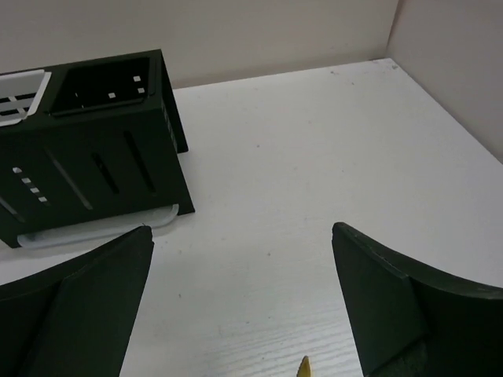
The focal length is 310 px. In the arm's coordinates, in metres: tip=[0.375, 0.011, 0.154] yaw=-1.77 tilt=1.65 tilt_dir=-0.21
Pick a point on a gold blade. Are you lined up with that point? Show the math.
Gold blade: pixel (306, 365)
Where the gripper would land if lowered vertically: (260, 333)
Offset right in the picture ≈ 0.033 m
Offset up in the picture ≈ -0.024 m
Picture right, in the arm's axes = (cos(yaw), sin(yaw)) = (cos(-1.77), sin(-1.77)) = (-0.198, -0.980)
Picture up, in the arm's axes = (-sin(yaw), cos(yaw)) = (0.980, -0.198)
Move = offset right · picture right + offset up · picture up = 0.033 · (-0.198, -0.980) + (-0.024) · (0.980, -0.198) = (-0.030, -0.028) m
New position = tip + move = (0.375, 0.011) + (-0.030, -0.028) = (0.345, -0.017) m
Length of the move = √((-0.030)² + (-0.028)²) = 0.041 m
Lined up (within 0.02 m)? 0.041 ≥ 0.02, so no
